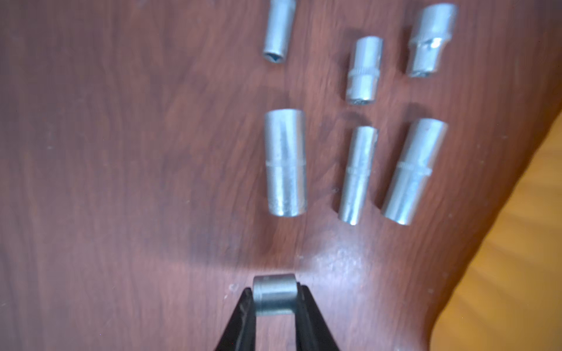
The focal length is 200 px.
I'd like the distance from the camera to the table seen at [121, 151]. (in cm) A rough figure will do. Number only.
11
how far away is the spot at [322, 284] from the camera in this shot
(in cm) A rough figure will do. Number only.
12
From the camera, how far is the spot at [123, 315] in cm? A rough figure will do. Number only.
13
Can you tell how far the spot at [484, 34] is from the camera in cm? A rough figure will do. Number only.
9
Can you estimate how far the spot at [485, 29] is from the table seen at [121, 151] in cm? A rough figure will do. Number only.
19
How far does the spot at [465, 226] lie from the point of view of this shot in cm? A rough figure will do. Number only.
11
